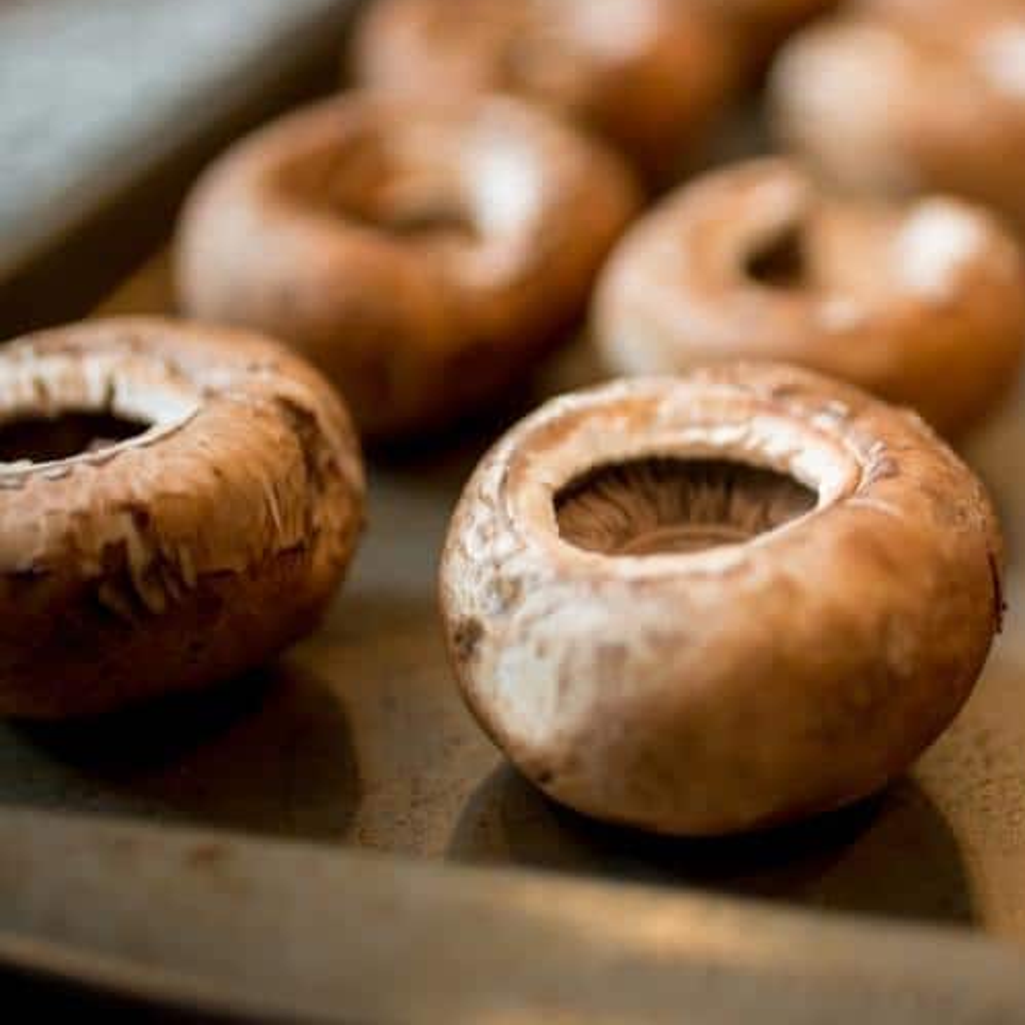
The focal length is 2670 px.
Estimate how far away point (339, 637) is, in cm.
25.2
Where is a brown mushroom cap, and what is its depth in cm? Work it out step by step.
Pixel: (719, 598)
Endpoints: (444, 615), (995, 574)
Size in the image = √((995 - 444)² + (615 - 574)²) = 553 px
True size ≈ 4.4 cm
Distance from the camera = focal length · true size / size in the image = 2670 · 4.4 / 553 = 21.2 cm
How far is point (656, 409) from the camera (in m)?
0.234
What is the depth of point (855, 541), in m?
0.212
